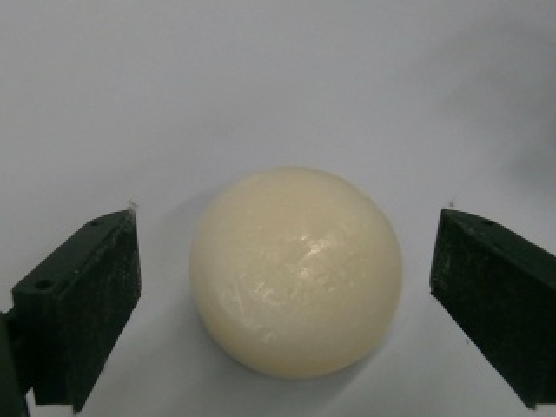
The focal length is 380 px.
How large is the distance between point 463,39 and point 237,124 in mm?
158

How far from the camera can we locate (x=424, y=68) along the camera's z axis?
0.22 m

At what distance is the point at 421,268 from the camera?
0.15 metres

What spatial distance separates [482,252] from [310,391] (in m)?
0.07

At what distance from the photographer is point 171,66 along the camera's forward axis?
19.7 centimetres

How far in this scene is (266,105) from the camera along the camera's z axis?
190 millimetres

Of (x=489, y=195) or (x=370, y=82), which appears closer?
(x=489, y=195)

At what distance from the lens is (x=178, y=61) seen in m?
0.20

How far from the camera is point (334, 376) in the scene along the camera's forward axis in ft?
0.42

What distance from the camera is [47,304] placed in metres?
0.06

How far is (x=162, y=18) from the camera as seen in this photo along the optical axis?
21.8cm

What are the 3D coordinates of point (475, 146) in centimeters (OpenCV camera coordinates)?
(9.6, -3.0, 19.2)

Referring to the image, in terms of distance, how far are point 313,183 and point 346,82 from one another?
104 mm

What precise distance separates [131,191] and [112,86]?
0.220ft

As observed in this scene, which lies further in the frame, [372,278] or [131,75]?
[131,75]

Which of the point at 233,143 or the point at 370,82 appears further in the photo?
the point at 370,82

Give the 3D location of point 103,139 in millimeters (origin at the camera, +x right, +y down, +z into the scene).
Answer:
(-80, -32, 167)

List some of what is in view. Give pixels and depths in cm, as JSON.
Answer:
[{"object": "cream soap", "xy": [297, 270], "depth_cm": 10.7}]
